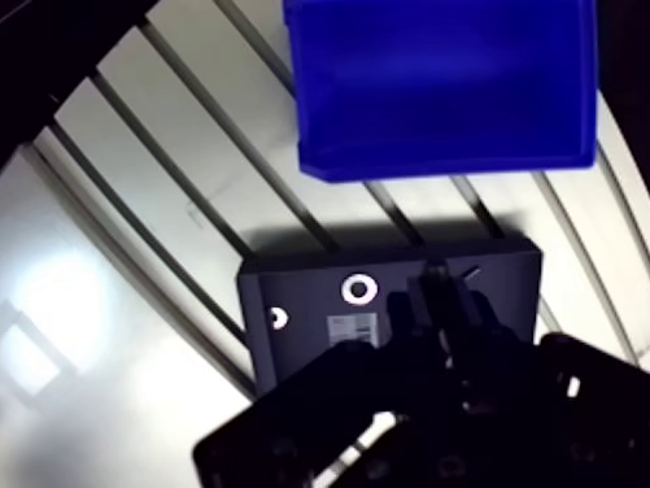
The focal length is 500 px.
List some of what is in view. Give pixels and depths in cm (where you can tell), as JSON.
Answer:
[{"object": "bin", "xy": [448, 79], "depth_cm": 30.3}, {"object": "tray", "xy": [507, 292], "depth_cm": 35.5}, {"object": "bolt", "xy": [431, 273]}]

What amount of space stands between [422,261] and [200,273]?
15.9 cm

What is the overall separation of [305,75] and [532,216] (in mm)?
190

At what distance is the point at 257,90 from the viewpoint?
311 mm

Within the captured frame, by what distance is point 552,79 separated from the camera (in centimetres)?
27.5

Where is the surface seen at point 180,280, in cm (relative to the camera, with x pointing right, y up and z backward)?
(-10.8, -2.7, -36.2)

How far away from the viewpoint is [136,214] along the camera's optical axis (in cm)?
34.2

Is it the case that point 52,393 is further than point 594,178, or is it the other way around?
point 52,393

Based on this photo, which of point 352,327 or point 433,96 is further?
point 352,327

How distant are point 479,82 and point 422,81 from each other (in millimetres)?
38

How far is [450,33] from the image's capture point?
292 mm

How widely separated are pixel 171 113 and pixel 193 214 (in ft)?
0.239

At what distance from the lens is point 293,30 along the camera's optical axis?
264 mm

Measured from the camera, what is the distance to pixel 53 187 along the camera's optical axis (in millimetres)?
326

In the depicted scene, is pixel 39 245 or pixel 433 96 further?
pixel 39 245

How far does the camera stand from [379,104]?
1.021 feet

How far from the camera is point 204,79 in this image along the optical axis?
0.308m

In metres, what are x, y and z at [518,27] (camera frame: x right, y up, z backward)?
(0.125, 0.142, -0.286)
